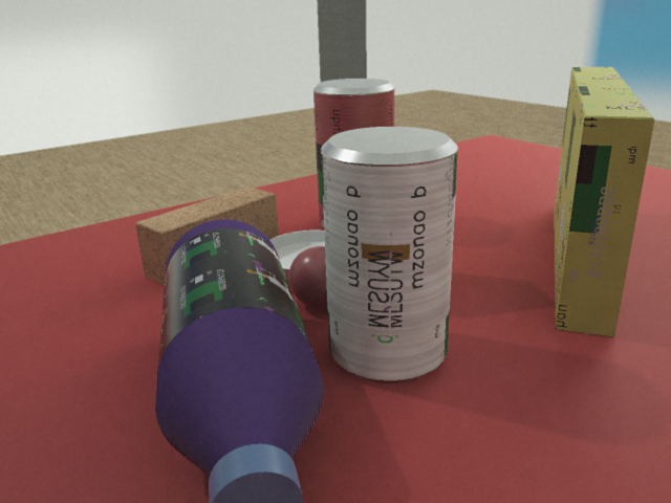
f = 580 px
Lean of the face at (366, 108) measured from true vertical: 0 deg
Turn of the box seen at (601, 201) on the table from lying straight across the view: 71 deg
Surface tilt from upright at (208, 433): 33 deg
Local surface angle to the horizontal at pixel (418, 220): 90 deg
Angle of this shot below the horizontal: 23 deg
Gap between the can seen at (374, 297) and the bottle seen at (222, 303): 2cm
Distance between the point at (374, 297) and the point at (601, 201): 13cm
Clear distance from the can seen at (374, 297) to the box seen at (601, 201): 7cm
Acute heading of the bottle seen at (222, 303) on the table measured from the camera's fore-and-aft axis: 12 deg
